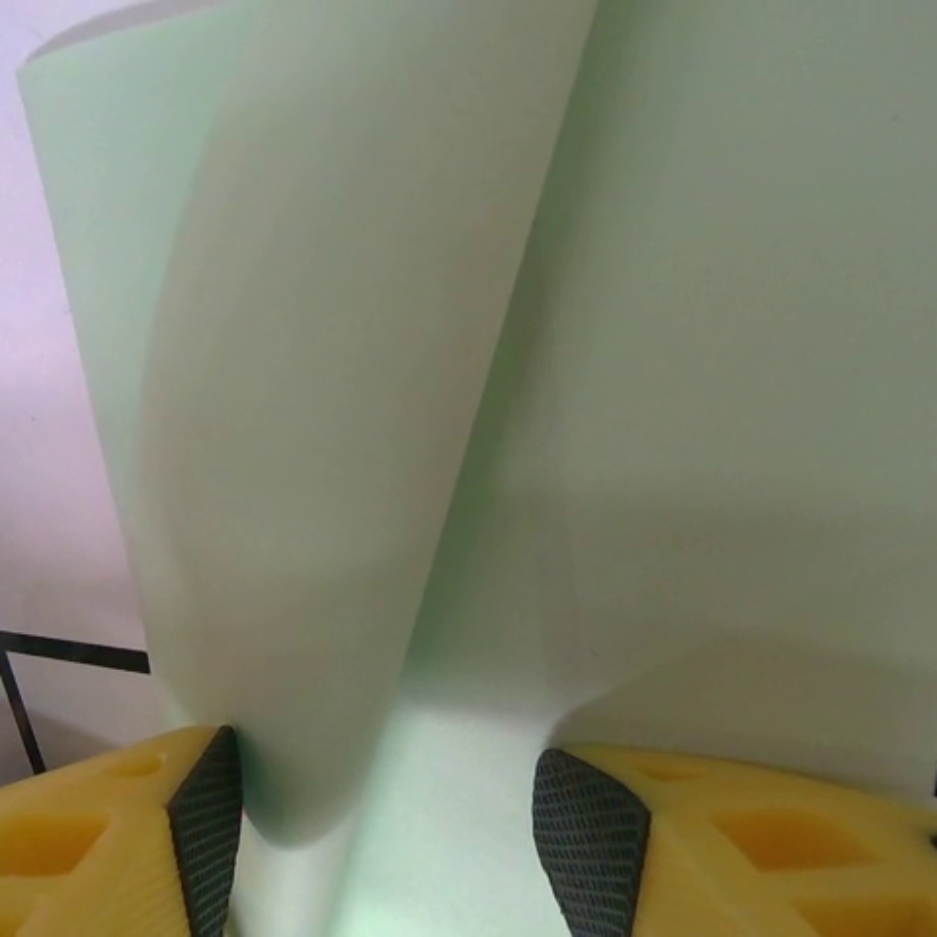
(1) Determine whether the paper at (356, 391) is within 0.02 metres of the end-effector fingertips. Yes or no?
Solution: No.
